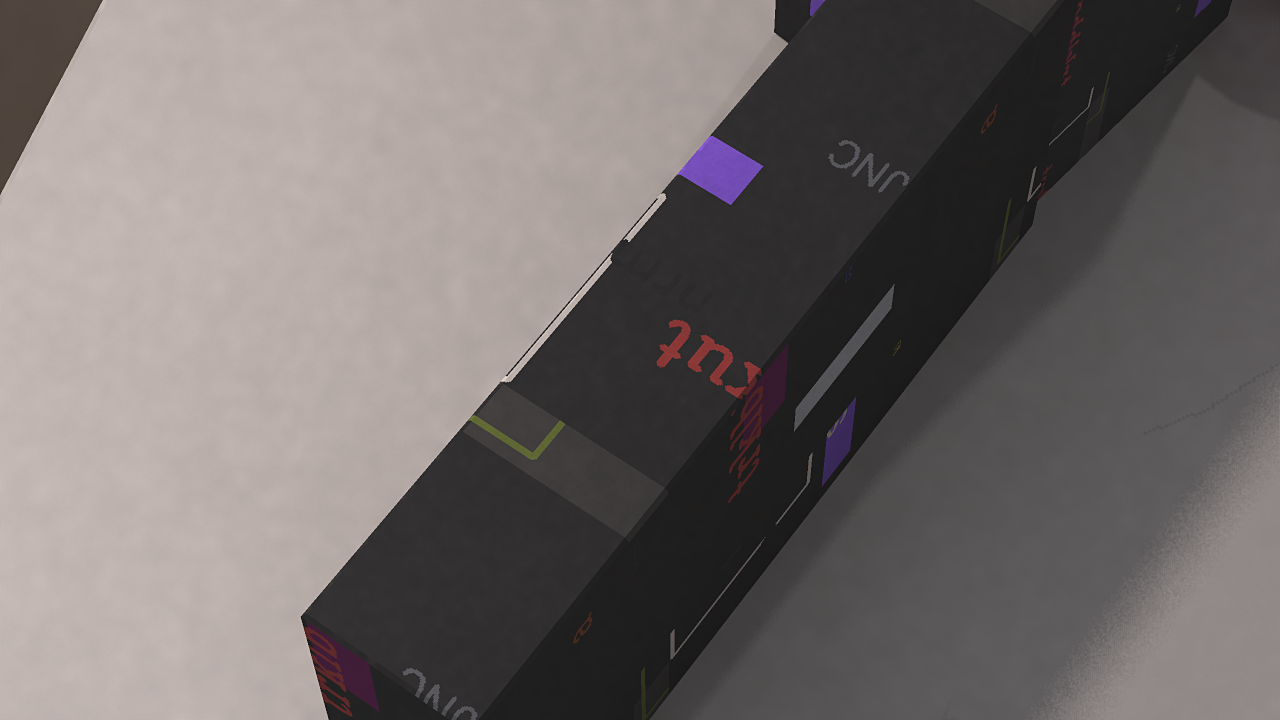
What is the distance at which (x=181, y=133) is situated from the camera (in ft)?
2.09

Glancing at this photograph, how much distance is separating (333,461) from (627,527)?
125mm

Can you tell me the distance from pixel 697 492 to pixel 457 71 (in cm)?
16.9

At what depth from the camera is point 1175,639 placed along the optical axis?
576 mm

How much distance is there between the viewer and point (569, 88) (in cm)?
64.2

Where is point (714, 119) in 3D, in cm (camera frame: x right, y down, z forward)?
(1.6, -5.3, 63.7)

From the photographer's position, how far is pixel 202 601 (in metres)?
0.58

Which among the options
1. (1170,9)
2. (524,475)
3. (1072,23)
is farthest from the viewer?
(1170,9)

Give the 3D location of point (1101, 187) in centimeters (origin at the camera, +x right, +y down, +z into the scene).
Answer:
(10.0, -3.7, 62.8)

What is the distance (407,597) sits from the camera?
483mm

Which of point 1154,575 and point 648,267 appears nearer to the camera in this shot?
point 648,267

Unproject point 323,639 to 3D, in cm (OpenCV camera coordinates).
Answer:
(-5.3, 4.7, 48.4)

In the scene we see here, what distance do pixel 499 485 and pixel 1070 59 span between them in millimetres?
163

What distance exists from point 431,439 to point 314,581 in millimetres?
39

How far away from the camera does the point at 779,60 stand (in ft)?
1.75

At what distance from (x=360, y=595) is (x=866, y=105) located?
0.13 m

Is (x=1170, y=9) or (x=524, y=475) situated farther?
(x=1170, y=9)

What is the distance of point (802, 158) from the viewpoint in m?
0.52

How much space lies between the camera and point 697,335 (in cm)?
50.7

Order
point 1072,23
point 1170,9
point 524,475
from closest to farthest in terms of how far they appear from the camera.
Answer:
point 524,475, point 1072,23, point 1170,9

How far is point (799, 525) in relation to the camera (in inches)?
23.14

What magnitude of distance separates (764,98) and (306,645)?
0.476ft
